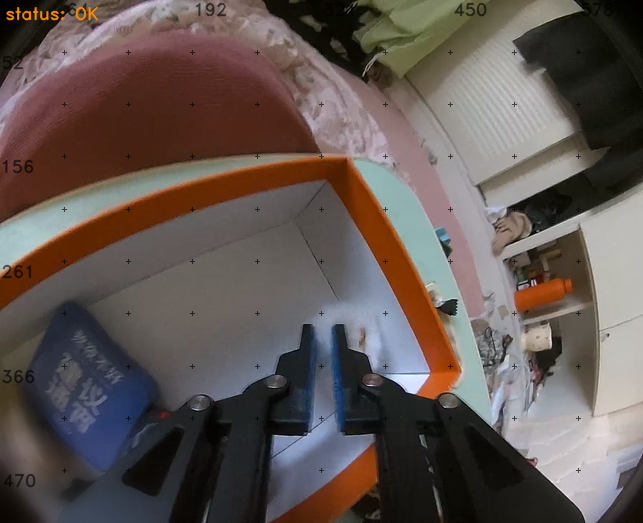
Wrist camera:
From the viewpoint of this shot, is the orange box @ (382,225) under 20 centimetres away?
Yes.
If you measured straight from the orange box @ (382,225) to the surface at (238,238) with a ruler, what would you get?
About 7.6 centimetres.
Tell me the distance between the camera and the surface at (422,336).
About 11.2 centimetres.
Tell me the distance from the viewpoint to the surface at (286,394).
About 7.3 centimetres.
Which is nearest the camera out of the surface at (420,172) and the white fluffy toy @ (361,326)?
The white fluffy toy @ (361,326).
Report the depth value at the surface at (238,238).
About 13.0 centimetres.
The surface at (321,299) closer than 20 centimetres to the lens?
Yes.
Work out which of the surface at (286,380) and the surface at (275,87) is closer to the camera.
The surface at (286,380).
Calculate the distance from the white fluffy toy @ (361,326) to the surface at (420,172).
About 68.4 centimetres.
